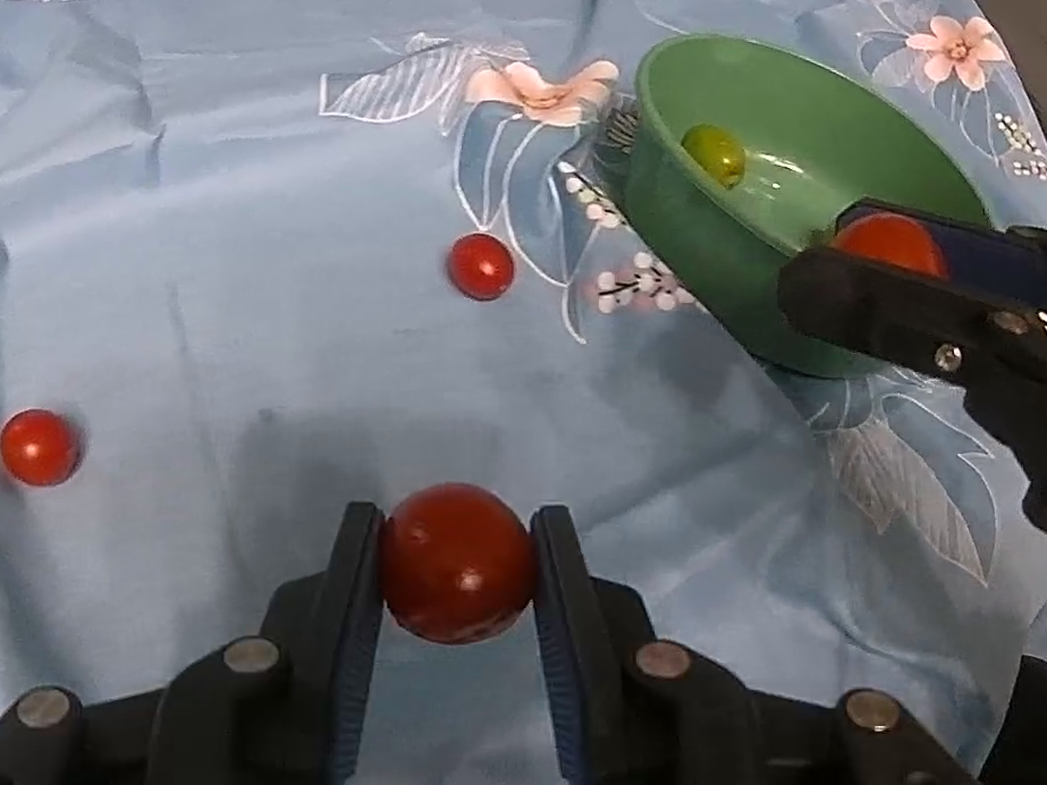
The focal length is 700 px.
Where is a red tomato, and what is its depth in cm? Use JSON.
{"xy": [459, 564], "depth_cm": 10.4}
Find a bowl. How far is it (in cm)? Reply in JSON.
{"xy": [805, 109], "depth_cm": 37.0}
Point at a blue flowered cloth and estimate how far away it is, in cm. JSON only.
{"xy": [193, 154], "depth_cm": 30.6}
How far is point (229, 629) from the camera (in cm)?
19.7
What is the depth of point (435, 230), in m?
0.322
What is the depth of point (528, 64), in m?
0.414
